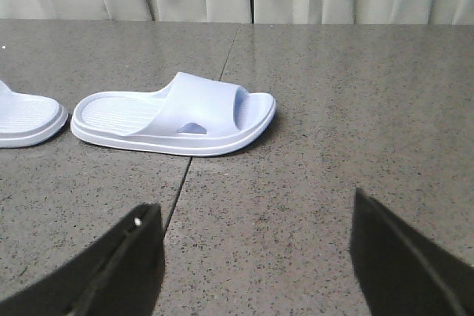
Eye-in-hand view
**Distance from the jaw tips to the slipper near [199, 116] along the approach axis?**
The slipper near [199, 116]: 29.4 cm.

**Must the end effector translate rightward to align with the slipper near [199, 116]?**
no

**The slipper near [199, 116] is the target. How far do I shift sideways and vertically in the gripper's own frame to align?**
You'd move 5.8 cm to the left and 6.8 cm down.

